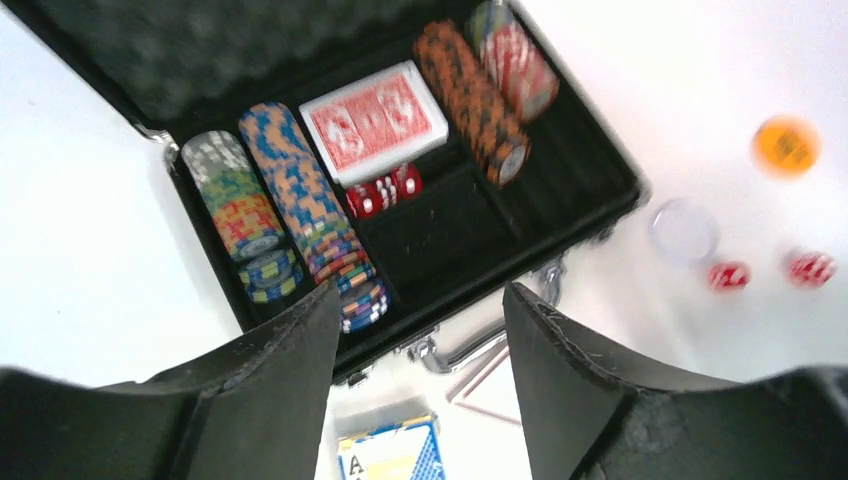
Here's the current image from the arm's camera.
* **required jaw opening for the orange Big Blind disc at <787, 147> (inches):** 2.1
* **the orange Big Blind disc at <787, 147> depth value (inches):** 14.2
